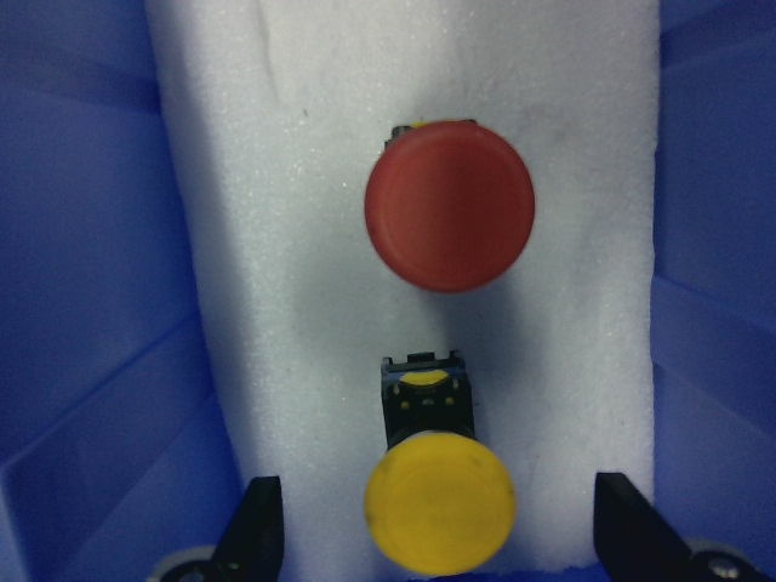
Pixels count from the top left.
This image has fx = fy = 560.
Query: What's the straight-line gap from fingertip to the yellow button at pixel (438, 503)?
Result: 2.3 centimetres
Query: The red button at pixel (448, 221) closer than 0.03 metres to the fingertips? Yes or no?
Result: no
